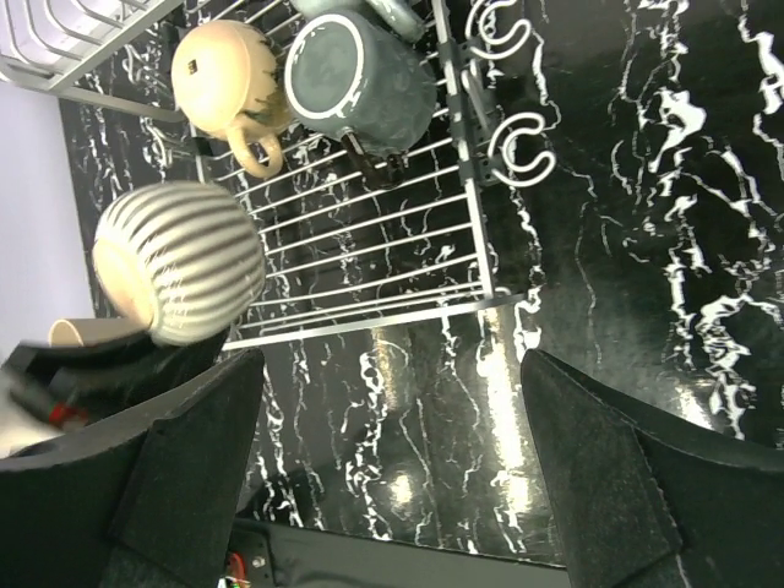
In a pixel editor, which arrow, right or left, would you hold to drag a marker placed on the beige mug at pixel (x=227, y=92) over to the grey-green mug at pixel (x=360, y=88)? right
Is the grey-green mug at pixel (x=360, y=88)'s center x pixel coordinate greater than the beige mug at pixel (x=227, y=92)'s? yes
